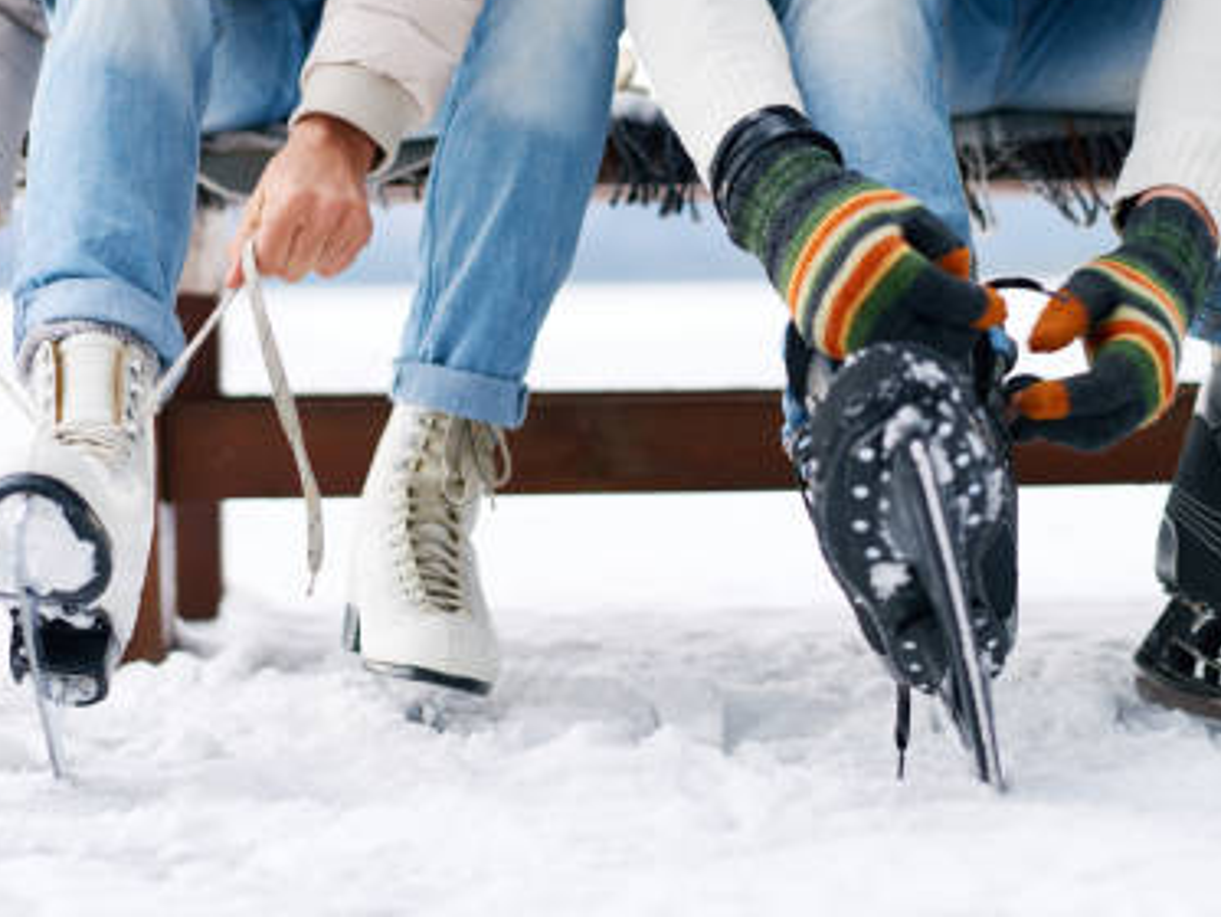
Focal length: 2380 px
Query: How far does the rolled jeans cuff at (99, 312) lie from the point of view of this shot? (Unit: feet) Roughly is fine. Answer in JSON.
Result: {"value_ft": 5}
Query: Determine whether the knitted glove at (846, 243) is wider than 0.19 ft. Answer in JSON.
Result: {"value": true}
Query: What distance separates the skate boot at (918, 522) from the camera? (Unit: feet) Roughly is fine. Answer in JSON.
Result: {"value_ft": 4}
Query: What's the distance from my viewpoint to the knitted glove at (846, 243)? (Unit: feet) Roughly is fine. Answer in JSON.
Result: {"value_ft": 4}
